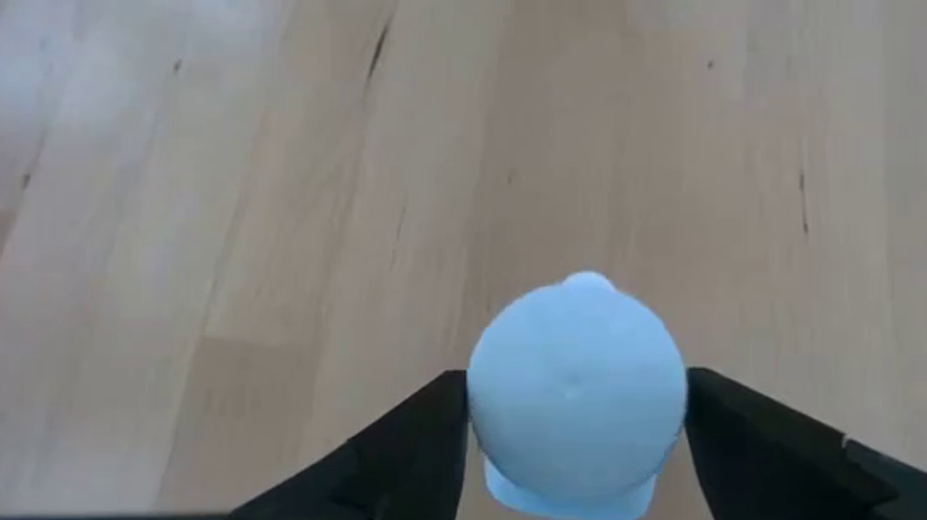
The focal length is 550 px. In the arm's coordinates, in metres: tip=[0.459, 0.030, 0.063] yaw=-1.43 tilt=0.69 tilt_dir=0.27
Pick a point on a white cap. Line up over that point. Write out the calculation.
White cap: pixel (574, 374)
Going straight down, the gripper lands at: (579, 397)
Gap right in the image ≈ -0.001 m
Gap up in the image ≈ 0.001 m
Image right, in the arm's axes = (cos(yaw), sin(yaw)) = (cos(-1.43), sin(-1.43)) = (0.140, -0.990)
Image up, in the arm's axes = (-sin(yaw), cos(yaw)) = (0.990, 0.140)
Move = gap right × image right + gap up × image up = -0.001 × (0.140, -0.990) + 0.001 × (0.990, 0.140) = (0.001, 0.001) m
Goal = tip + move = (0.459, 0.030) + (0.001, 0.001) = (0.460, 0.031) m
Distance to move = √(0.001² + 0.001²) = 0.001 m
Lined up to begin with (within 0.02 m)? 0.001 < 0.02, so yes
